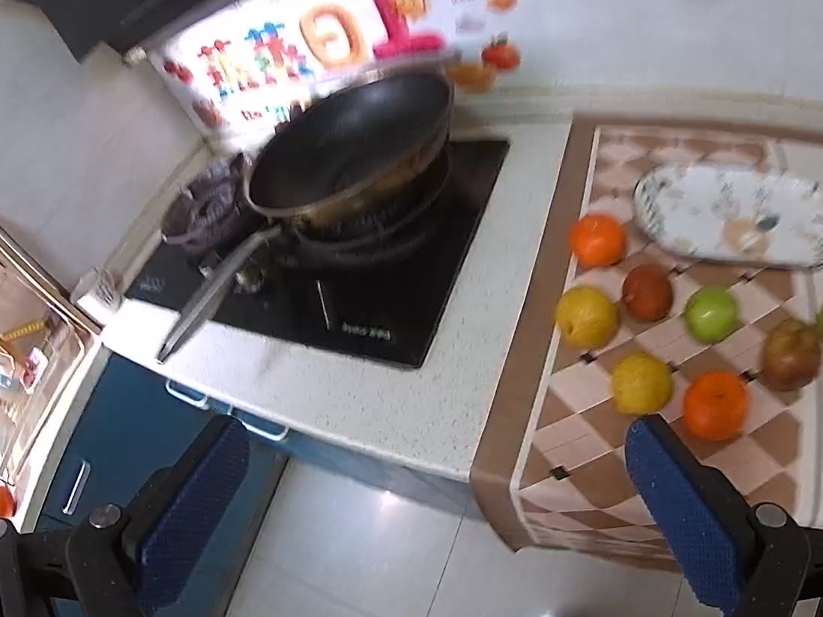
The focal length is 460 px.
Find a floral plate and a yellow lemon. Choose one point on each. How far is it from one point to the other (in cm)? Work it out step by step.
Floral plate: pixel (704, 211), depth: about 46.3 cm
Yellow lemon: pixel (588, 316), depth: about 39.6 cm
Offset across the image: about 20.7 cm
Depth offset = 46.3 - 39.6 = 6.7 cm
Straight-line distance = sqrt(offset across the image^2 + depth offset^2) = sqrt(20.7^2 + 6.7^2) = 21.8 cm
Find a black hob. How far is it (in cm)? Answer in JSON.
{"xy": [379, 312], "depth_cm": 52.4}
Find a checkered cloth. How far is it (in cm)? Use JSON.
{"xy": [579, 499], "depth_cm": 33.4}
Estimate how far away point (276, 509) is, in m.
1.208
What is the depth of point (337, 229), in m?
0.507
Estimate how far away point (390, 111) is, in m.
0.598
